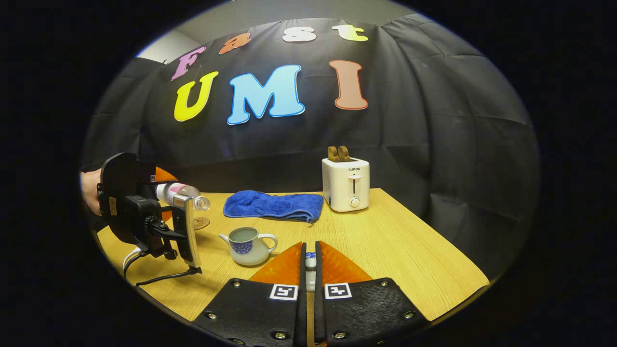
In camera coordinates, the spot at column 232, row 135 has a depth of 0.611 meters.
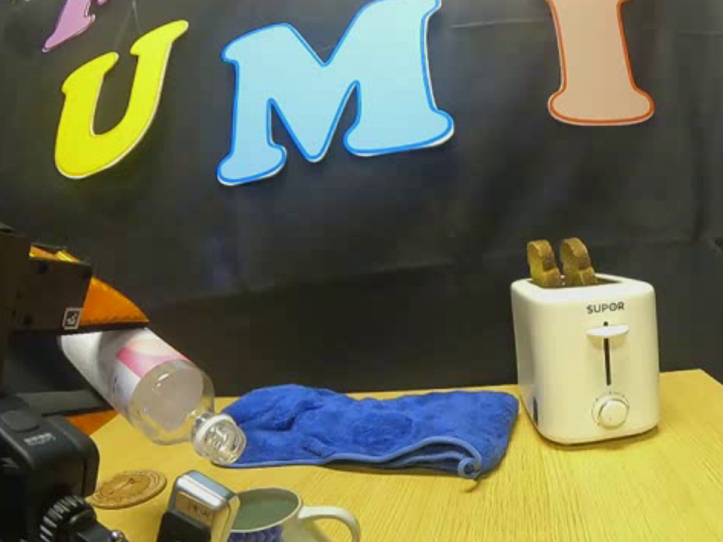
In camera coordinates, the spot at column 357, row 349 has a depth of 0.685 meters.
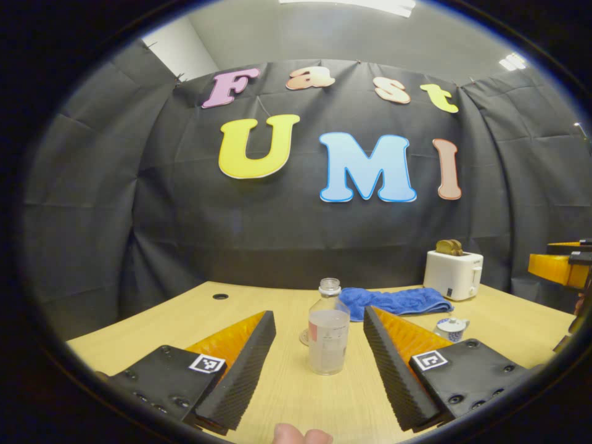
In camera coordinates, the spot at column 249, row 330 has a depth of 0.107 meters.
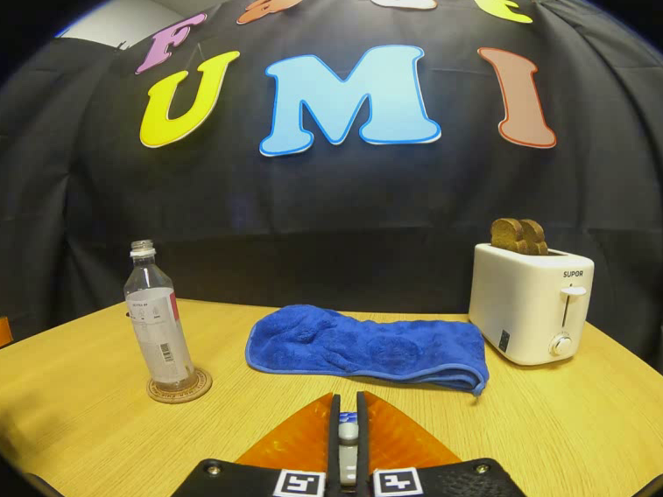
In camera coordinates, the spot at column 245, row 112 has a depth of 0.547 meters.
